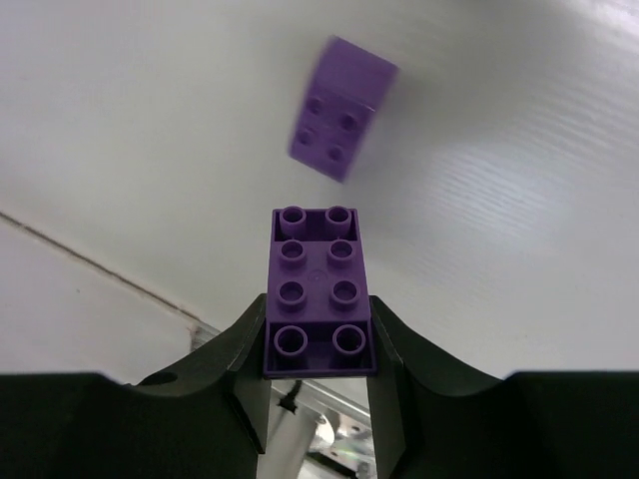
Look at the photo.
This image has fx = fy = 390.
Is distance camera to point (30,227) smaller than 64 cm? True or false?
true
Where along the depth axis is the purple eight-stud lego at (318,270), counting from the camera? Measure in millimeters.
Estimated at 126 mm.
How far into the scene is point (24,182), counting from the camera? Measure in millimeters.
It's about 311 mm away.
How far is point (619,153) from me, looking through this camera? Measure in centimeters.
The depth is 15.8 cm.
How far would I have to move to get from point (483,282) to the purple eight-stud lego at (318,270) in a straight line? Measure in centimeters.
12.7 cm
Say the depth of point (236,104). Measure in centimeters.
I'd say 20.7 cm.
